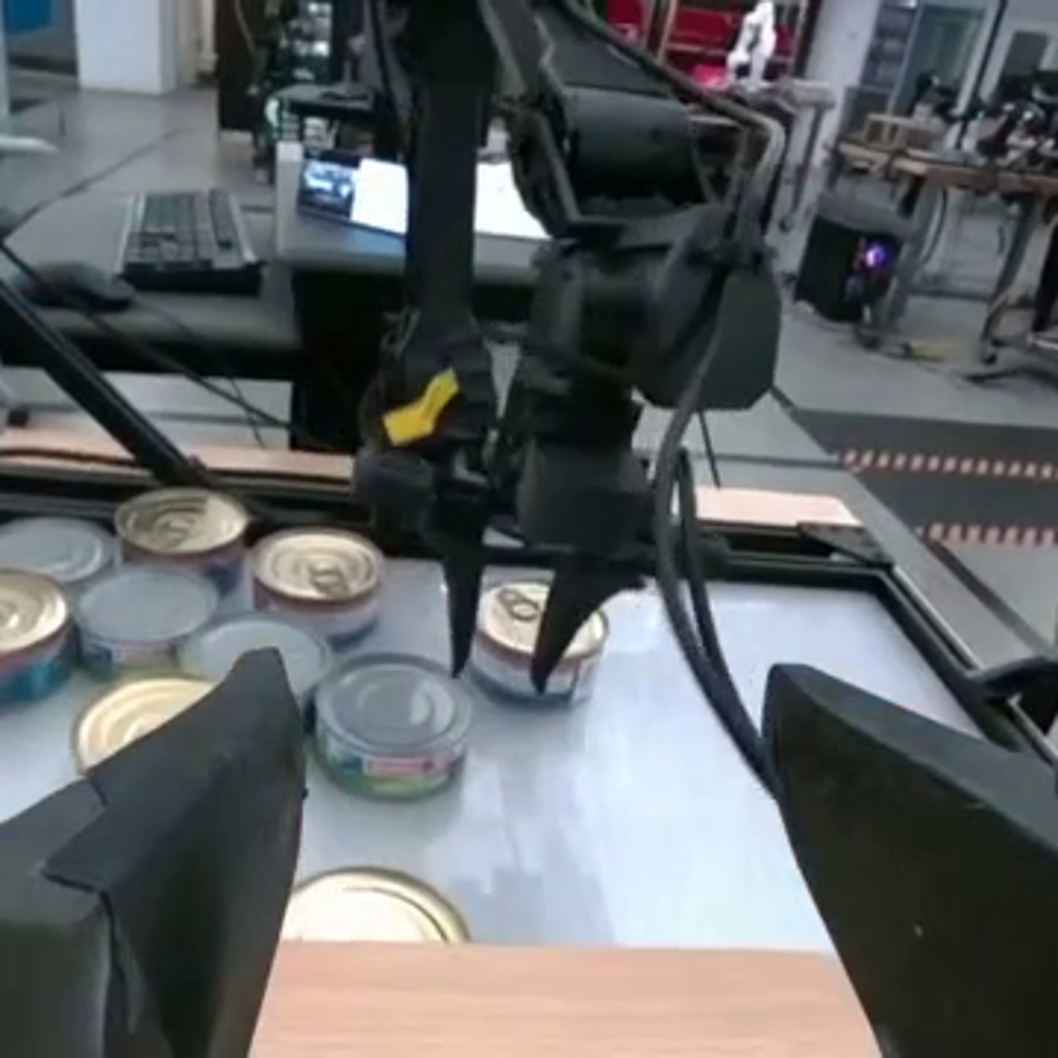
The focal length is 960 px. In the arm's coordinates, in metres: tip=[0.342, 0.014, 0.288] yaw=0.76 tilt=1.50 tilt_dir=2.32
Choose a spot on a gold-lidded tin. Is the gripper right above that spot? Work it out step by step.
Gold-lidded tin: pixel (145, 700)
Spot straight below the gripper: below the picture
Gap right in the picture ≈ -0.141 m
Gap up in the picture ≈ 0.310 m
Picture right, in the arm's axes = (cos(yaw), sin(yaw)) = (cos(0.76), sin(0.76)) = (0.725, 0.689)
Picture up, in the arm's axes = (-sin(yaw), cos(yaw)) = (-0.689, 0.725)
Move = gap right × picture right + gap up × picture up = -0.141 × (0.725, 0.689) + 0.310 × (-0.689, 0.725) = (-0.316, 0.128) m
Goal = tip + move = (0.342, 0.014) + (-0.316, 0.128) = (0.026, 0.142) m
Length of the move = √((-0.316)² + 0.128²) = 0.341 m
Lined up (within 0.02 m)? 0.341 ≥ 0.02, so no
